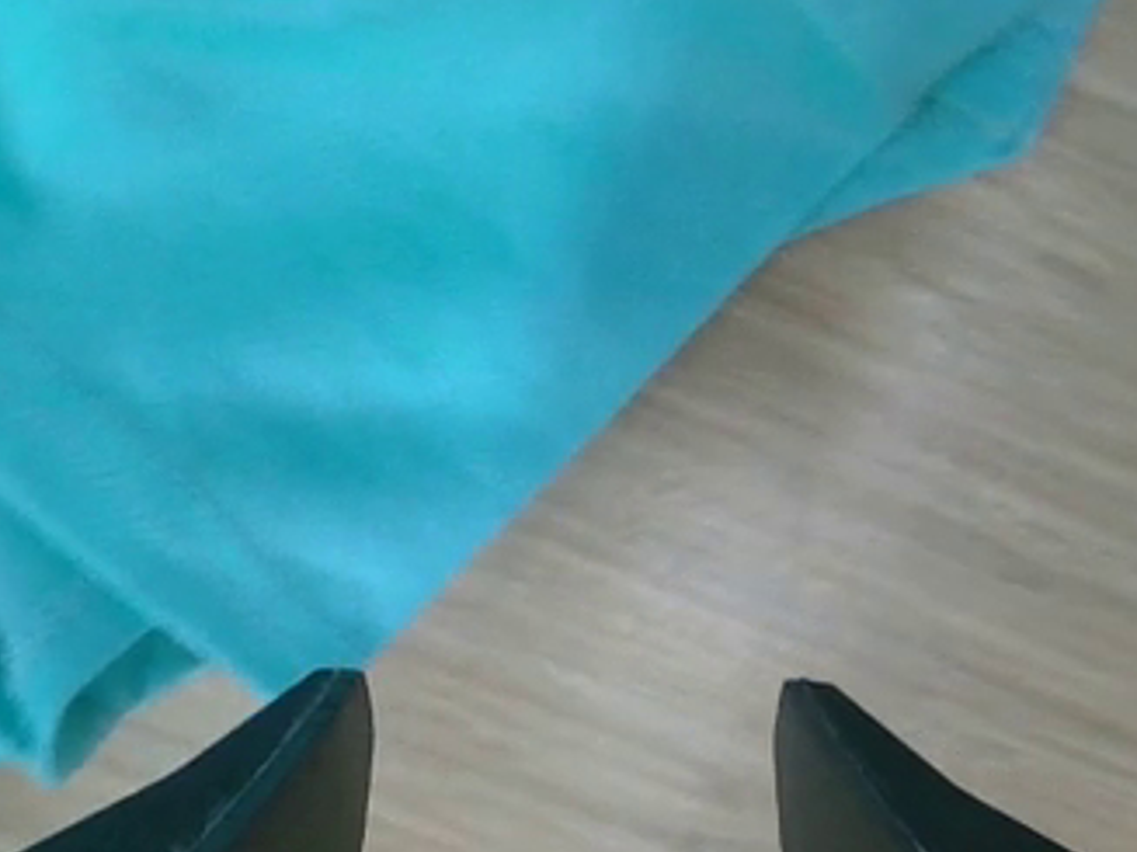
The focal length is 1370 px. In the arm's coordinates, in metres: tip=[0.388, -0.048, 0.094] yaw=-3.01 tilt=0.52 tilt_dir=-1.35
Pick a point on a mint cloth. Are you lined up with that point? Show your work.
Mint cloth: pixel (168, 165)
Where the gripper would land: (595, 484)
Gap right in the image ≈ -0.062 m
Gap up in the image ≈ 0.052 m
Image right, in the arm's axes = (cos(yaw), sin(yaw)) = (cos(-3.01), sin(-3.01)) = (-0.991, -0.131)
Image up, in the arm's axes = (-sin(yaw), cos(yaw)) = (0.131, -0.991)
Move = gap right × image right + gap up × image up = -0.062 × (-0.991, -0.131) + 0.052 × (0.131, -0.991) = (0.068, -0.043) m
Target = tip + move = (0.388, -0.048) + (0.068, -0.043) = (0.456, -0.091) m
Length of the move = √(0.068² + (-0.043)²) = 0.080 m
Lined up (within 0.02 m)? 0.080 ≥ 0.02, so no
